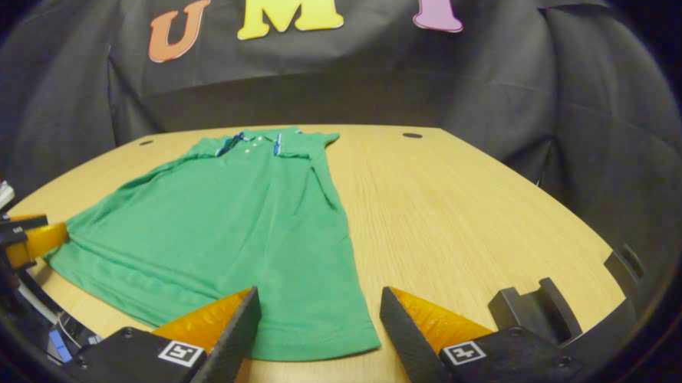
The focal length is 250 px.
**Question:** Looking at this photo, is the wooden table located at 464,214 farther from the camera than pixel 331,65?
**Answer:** no

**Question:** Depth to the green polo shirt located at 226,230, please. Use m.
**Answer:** Close to 0.243m.

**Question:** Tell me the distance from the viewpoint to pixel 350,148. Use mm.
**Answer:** It's 507mm away.

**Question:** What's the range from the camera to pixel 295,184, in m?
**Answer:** Depth: 0.338m.

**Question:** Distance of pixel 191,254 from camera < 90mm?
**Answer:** no

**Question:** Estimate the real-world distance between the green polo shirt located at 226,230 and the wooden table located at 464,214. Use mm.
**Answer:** Looks like 280mm.

